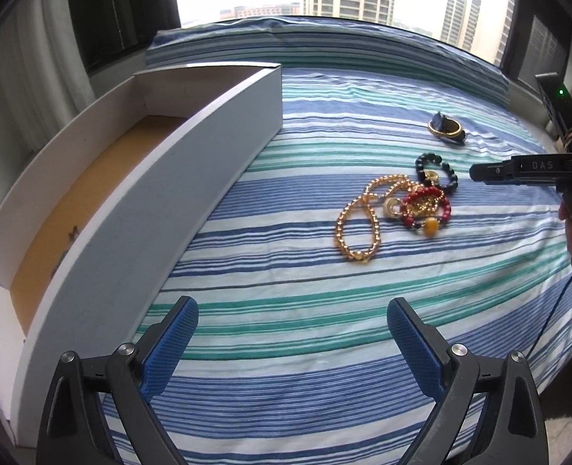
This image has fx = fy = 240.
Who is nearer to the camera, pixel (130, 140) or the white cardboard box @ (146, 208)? the white cardboard box @ (146, 208)
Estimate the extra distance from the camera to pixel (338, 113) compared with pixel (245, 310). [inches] 6.6 inches
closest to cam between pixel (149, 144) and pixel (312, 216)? pixel (312, 216)
